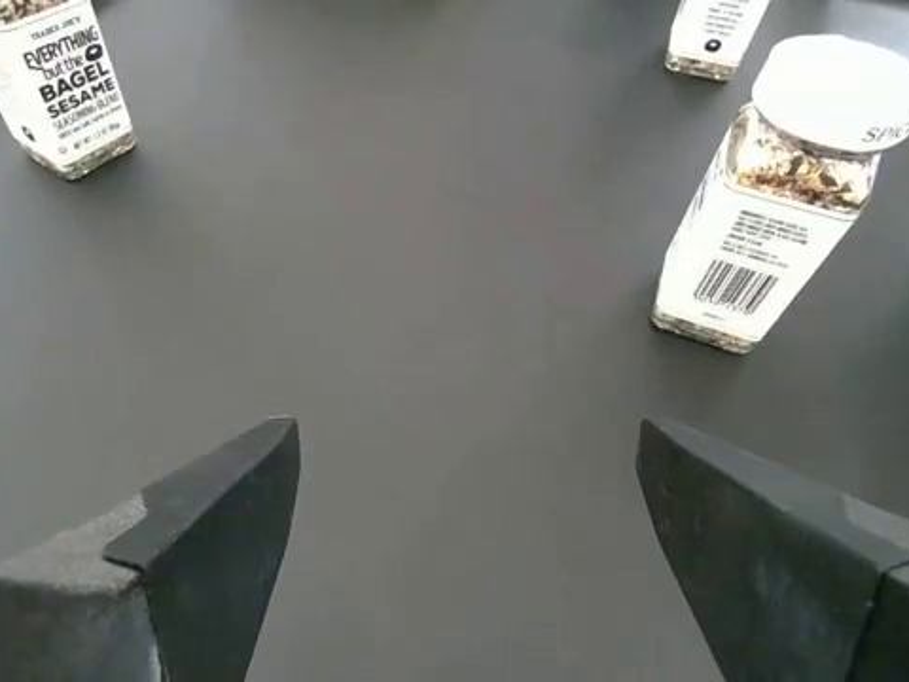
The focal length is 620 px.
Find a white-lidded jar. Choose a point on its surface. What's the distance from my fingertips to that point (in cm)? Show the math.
Where the fingertips would meet: at (466, 455), depth: about 11.0 cm
White-lidded jar: at (841, 93), depth: about 17.6 cm
Forward = object depth - fingertip depth = 17.6 - 11.0 = 6.6 cm
Right of the fingertips: about 11.5 cm
Down from the fingertips: about -9.3 cm
Total distance = sqrt(forward^2 + right^2 + down^2) = sqrt(6.6^2 + 11.5^2 + (-9.3)^2) = 16.2 cm
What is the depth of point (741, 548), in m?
0.08
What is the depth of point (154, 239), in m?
0.27
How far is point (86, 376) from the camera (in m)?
0.23
